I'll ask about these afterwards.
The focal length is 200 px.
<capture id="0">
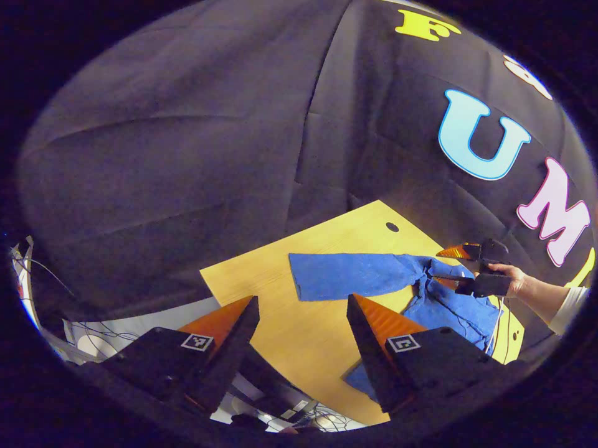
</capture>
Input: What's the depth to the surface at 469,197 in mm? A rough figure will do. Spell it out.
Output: Four hundred sixty-five millimetres
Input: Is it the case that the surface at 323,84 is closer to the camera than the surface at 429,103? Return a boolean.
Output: False
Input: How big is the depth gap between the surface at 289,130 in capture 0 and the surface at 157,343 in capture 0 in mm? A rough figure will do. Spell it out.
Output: Five hundred sixty millimetres
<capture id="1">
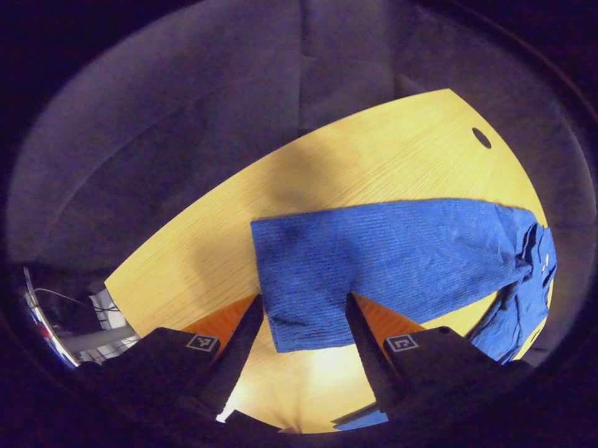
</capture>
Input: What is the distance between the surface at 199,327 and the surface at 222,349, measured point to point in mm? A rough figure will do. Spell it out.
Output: Twenty-six millimetres
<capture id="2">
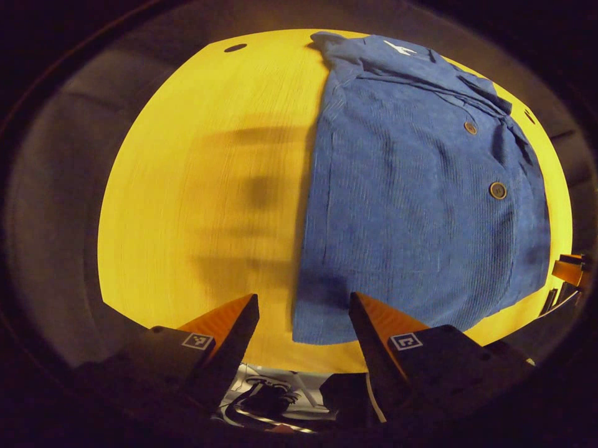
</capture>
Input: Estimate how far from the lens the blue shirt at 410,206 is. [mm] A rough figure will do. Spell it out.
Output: One hundred thirty-nine millimetres
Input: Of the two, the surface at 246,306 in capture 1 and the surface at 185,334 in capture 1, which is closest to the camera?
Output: The surface at 185,334 in capture 1
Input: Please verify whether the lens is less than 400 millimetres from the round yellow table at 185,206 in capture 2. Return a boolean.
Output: True
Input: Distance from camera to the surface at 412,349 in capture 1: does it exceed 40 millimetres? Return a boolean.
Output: True
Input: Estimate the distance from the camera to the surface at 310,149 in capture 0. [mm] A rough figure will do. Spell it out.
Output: Six hundred ninety-eight millimetres
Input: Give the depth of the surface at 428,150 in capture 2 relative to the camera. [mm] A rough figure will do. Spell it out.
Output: One hundred forty-two millimetres
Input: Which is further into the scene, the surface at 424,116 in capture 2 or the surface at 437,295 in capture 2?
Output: The surface at 424,116 in capture 2
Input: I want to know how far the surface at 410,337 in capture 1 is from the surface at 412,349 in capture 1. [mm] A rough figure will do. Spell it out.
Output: Ten millimetres
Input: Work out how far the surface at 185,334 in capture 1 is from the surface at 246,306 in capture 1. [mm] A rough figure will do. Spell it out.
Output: Fifty-nine millimetres
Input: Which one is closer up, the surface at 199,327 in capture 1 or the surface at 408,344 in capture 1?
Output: The surface at 408,344 in capture 1
